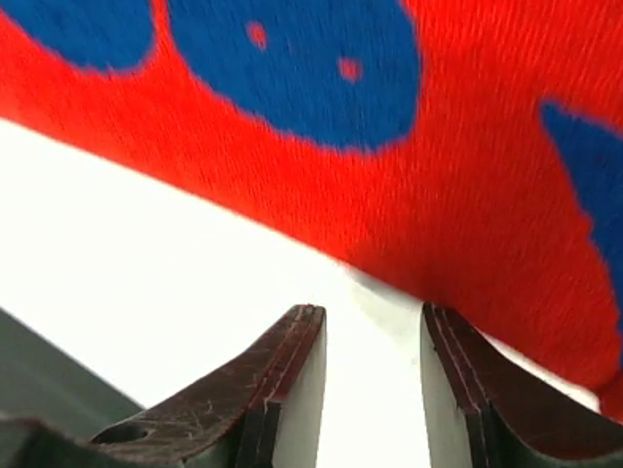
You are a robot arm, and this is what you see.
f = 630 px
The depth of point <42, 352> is 30.2 centimetres.
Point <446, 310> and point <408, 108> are 4.3 centimetres apart.
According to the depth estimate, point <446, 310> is 13.0 centimetres from the camera.
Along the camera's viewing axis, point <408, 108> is 11.7 centimetres out.
